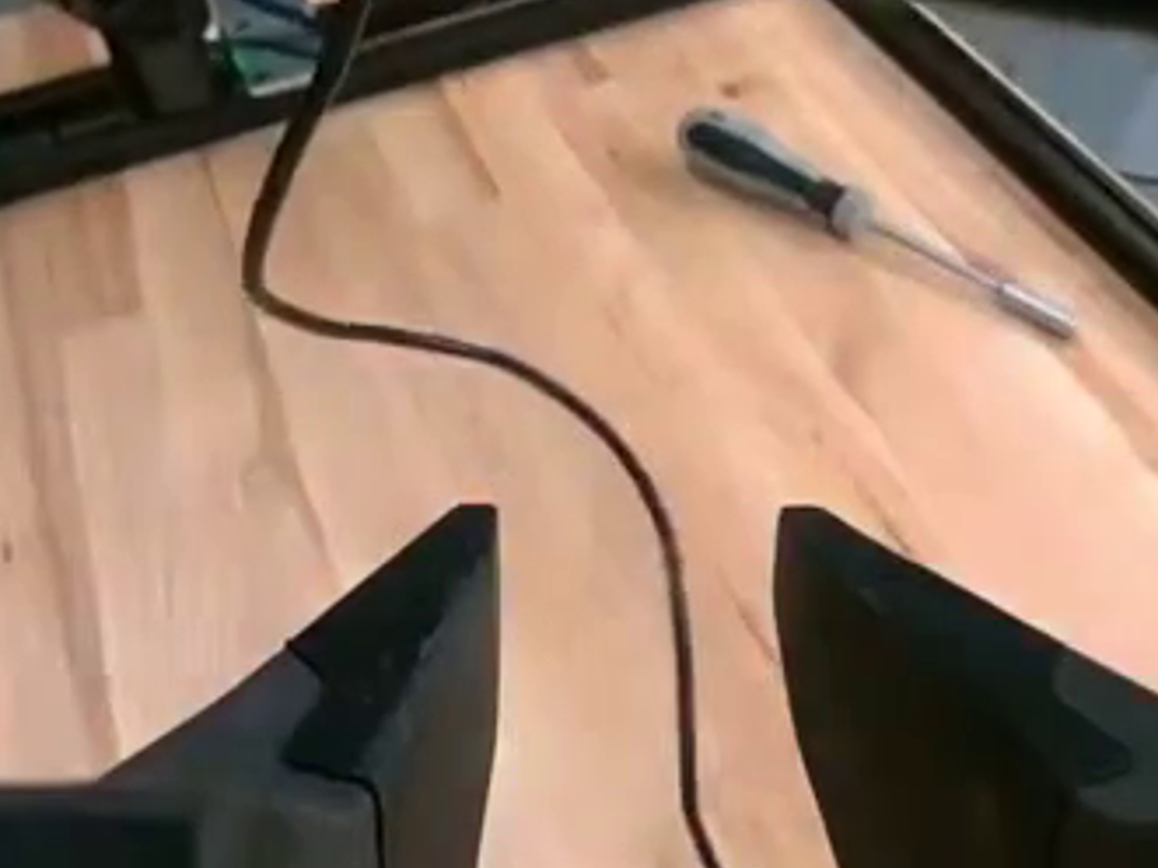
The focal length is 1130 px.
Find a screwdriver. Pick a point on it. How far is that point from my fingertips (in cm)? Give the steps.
Where the fingertips would meet: at (649, 548), depth ≈ 10.9 cm
Screwdriver: at (739, 159), depth ≈ 53.0 cm
Ahead = object depth − fingertip depth = 53.0 − 10.9 = 42.1 cm
Right of the fingertips ≈ 8.3 cm
Down from the fingertips ≈ -11.1 cm
Total distance = √(ahead² + right² + down²) = √(42.1² + 8.3² + (-11.1)²) = 44.3 cm
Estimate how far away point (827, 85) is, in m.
0.595
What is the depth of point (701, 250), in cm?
52.2
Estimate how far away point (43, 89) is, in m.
0.612
